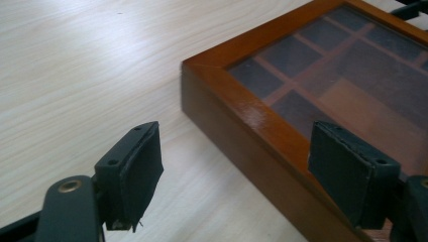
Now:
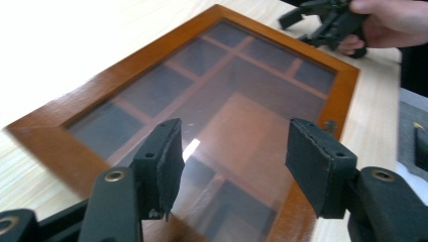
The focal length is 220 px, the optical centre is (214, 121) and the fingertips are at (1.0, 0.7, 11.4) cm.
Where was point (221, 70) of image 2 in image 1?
[345, 49]
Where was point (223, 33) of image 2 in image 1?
[344, 17]
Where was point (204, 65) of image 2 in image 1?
[329, 42]
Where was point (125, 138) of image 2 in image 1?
[270, 90]
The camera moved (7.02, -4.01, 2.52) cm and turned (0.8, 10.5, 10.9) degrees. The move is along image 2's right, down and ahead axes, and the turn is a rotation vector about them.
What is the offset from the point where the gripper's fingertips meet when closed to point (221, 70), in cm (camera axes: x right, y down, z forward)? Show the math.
Same point in image 1: (345, 49)
Lens distortion: small
Corrected for the turn = (345, 49) rotated by (-0.8, -10.5, -10.9) degrees = (281, 40)
Parallax in x = 281 − 221 = 60 px
Pixels from centre = 281 − 214 = 67 px
Depth = (focal length × move right − pixels from centre × move ahead) / parallax = (220 × 7.02 − 67 × 2.52) / 60 = (1544.4 − 168.84) / 60 = 1375.56 / 60 = 22.9 cm
Right of the camera = (x − centre x) × depth / focal length = (221 − 214) × 22.9 / 220 = 0.7 cm
Down from the camera = (y − centre y) × depth / focal length = (70 − 121) × 22.9 / 220 = -5.3 cm
From the fingertips = (right, down, depth) − fingertips = (0.7, -5.3, 22.9) − (1.0, 0.7, 11.4) = (-0.3, -6.0, 11.5) cm
Would the fingertips close on that exact spot? no
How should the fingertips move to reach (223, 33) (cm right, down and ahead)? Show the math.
Same point in image 1: (344, 17)
Lens distortion: small
Corrected for the turn = (344, 17) rotated by (-0.8, -10.5, -10.9) degrees = (275, 11)
Parallax in x = 275 − 223 = 52 px
Pixels from centre = 275 − 214 = 61 px
Depth = (focal length × move right − pixels from centre × move ahead) / parallax = (220 × 7.02 − 61 × 2.52) / 52 = (1544.4 − 153.72) / 52 = 1390.68 / 52 = 26.7 cm
Right of the camera = (x − centre x) × depth / focal length = (223 − 214) × 26.7 / 220 = 1.1 cm
Down from the camera = (y − centre y) × depth / focal length = (33 − 121) × 26.7 / 220 = -10.7 cm
From the fingertips = (right, down, depth) − fingertips = (1.1, -10.7, 26.7) − (1.0, 0.7, 11.4) = (0.1, -11.4, 15.3) cm
Would the fingertips close on that exact spot? no
